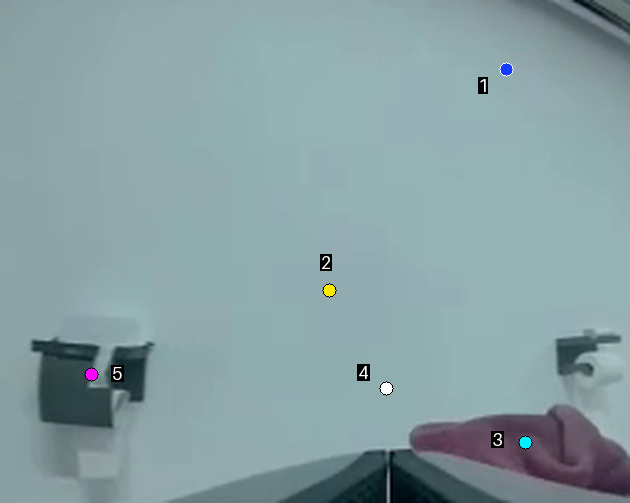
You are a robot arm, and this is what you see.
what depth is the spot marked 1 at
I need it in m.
1.074
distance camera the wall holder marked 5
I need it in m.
0.542
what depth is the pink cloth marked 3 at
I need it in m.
0.130
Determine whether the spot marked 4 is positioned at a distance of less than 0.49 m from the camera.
Nope.
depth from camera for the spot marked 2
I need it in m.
0.760
